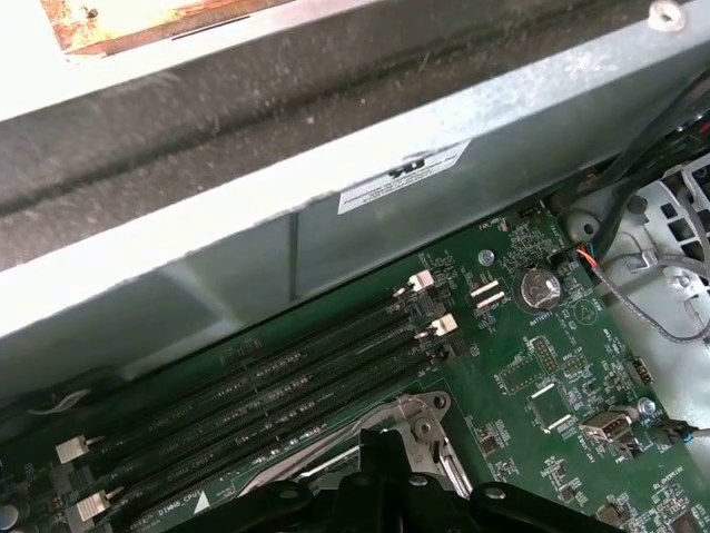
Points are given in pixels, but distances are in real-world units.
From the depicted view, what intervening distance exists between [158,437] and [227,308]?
2.79 inches

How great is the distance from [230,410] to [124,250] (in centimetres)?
14.9

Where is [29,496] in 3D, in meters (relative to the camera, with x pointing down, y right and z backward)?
(0.085, -0.120, -0.160)

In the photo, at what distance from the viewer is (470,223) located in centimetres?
21.0

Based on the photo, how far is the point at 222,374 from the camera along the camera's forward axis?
0.178 metres

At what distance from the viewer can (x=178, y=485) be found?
166mm

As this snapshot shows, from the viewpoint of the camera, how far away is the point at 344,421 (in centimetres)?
17.9

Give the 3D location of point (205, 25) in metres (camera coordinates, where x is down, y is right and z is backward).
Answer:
(-0.131, -0.081, -0.238)

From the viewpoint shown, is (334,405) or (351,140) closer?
(351,140)

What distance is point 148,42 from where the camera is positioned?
23.1 centimetres

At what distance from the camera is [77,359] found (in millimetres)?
127

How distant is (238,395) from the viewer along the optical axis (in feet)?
0.578

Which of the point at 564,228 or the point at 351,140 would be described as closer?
the point at 351,140

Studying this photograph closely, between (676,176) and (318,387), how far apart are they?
0.203m

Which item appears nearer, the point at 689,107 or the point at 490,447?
the point at 689,107

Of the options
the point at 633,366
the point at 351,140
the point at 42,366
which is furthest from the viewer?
the point at 633,366

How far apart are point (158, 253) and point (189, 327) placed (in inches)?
4.33

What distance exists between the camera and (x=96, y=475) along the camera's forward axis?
15.1cm

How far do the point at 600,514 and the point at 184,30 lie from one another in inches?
12.36

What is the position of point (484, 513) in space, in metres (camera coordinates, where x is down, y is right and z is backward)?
(0.055, 0.029, -0.096)

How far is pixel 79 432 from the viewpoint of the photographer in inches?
6.56

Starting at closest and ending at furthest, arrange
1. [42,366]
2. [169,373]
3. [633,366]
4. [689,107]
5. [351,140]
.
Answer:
[351,140] → [42,366] → [689,107] → [169,373] → [633,366]

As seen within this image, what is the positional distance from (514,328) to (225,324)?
0.420ft
